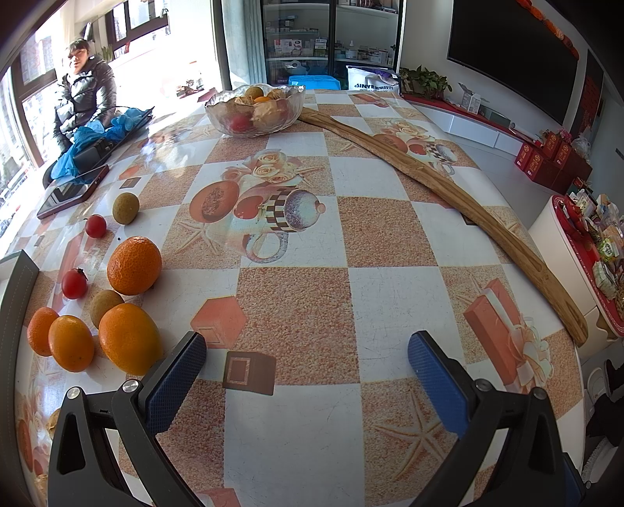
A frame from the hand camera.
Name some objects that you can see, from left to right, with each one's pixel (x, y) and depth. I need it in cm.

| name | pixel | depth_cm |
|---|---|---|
| brown round fruit | [126, 206] | 15.4 |
| orange fruit | [128, 336] | 8.7 |
| orange fruit | [135, 265] | 10.8 |
| red cherry tomato | [239, 123] | 21.3 |
| brown round fruit | [254, 92] | 24.3 |
| glass fruit bowl | [259, 109] | 20.3 |
| green potted plant | [428, 84] | 128.7 |

